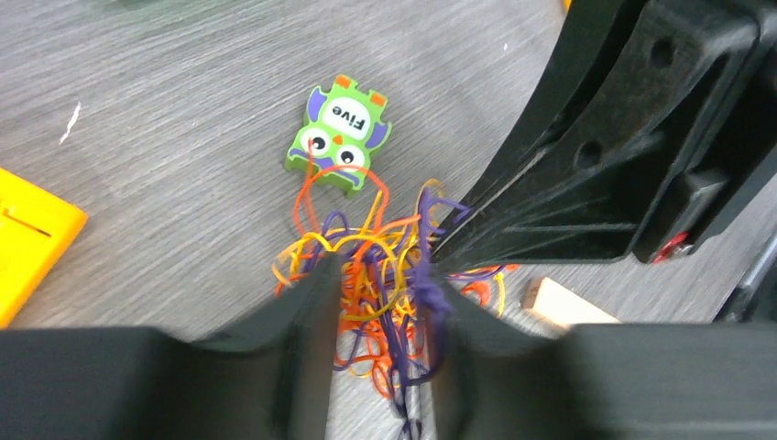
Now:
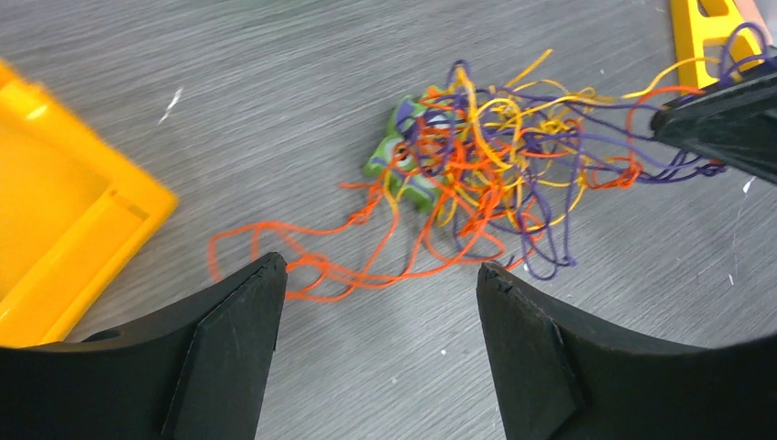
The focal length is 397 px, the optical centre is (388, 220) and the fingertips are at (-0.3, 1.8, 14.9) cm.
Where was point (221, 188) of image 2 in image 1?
[137, 201]
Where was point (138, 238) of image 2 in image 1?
[45, 260]
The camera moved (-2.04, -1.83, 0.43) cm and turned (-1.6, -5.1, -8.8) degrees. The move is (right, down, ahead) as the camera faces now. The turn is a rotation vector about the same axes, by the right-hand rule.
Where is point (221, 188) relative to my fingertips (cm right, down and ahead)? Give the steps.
Same point in image 1: (137, 201)
Lens distortion: small
Without the rotation = (137, 201) rotated by (1.6, 5.1, 8.8) degrees = (189, 157)
Shift in x = 189 - 221 = -32 px
Pixels from centre = 189 - 388 = -199 px
Depth = (focal length · move right - pixels from centre · move ahead) / shift = (397 · (-2.04) - (-199) · 0.43) / (-32) = (-809.88 - (-85.57)) / (-32) = -724.31 / (-32) = 22.6 cm
Right of the camera = (x - centre x) · depth / focal length = (221 - 388) · 22.6 / 397 = -9.5 cm
Down from the camera = (y - centre y) · depth / focal length = (188 - 220) · 22.6 / 397 = -1.8 cm
From the fingertips = (right, down, depth) - fingertips = (-9.5, -1.8, 22.6) - (-0.3, 1.8, 14.9) = (-9.2, -3.6, 7.7) cm
Is that point where the fingertips would close? no
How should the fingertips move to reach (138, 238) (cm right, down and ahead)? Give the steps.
Same point in image 1: (45, 260)
Lens distortion: small
Without the rotation = (45, 260) rotated by (1.6, 5.1, 8.8) degrees = (101, 200)
Shift in y = 200 - 238 = -38 px
Pixels from centre = 200 - 220 = -20 px
Depth = (focal length · move down - pixels from centre · move ahead) / shift = (397 · (-1.83) - (-20) · 0.43) / (-38) = (-726.51 - (-8.6)) / (-38) = -717.91 / (-38) = 18.9 cm
Right of the camera = (x - centre x) · depth / focal length = (138 - 388) · 18.9 / 397 = -11.9 cm
Down from the camera = (y - centre y) · depth / focal length = (238 - 220) · 18.9 / 397 = 0.9 cm
From the fingertips = (right, down, depth) - fingertips = (-11.9, 0.9, 18.9) - (-0.3, 1.8, 14.9) = (-11.6, -0.9, 4.0) cm
Is that point where the fingertips would close? no
